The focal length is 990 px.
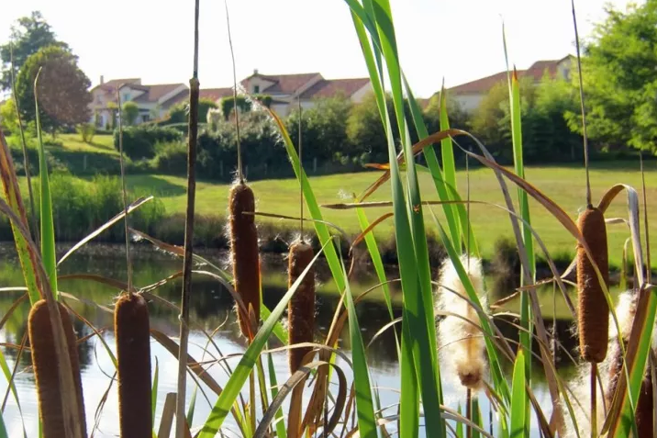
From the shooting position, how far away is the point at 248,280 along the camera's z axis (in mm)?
1170

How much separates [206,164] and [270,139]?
1433cm

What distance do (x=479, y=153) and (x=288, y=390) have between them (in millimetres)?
300

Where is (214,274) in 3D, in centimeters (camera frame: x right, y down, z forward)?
(-15, 7, 127)

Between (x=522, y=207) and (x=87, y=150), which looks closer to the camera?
(x=522, y=207)

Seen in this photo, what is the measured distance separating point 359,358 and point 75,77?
3234 mm

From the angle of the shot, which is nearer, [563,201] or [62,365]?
[62,365]

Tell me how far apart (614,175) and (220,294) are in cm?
2037

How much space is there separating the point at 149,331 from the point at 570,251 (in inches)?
663

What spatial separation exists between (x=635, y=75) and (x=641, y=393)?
3311cm

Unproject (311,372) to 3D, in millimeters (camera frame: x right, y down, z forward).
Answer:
(-21, 186, 1186)

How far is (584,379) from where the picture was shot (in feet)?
6.64

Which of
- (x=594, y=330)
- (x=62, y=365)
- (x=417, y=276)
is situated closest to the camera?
(x=62, y=365)

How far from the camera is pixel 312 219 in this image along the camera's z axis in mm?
1225

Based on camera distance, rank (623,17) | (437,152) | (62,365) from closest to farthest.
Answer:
(62,365) < (437,152) < (623,17)

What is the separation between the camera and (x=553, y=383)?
1.10 meters

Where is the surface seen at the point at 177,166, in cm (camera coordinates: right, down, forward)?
(-348, -119, 2279)

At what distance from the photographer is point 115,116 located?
133 centimetres

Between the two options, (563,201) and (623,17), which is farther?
(623,17)

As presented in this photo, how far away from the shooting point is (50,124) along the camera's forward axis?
315 centimetres

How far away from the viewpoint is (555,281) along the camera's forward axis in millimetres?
1197

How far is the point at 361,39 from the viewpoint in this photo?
907mm

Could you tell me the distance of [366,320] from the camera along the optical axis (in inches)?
376
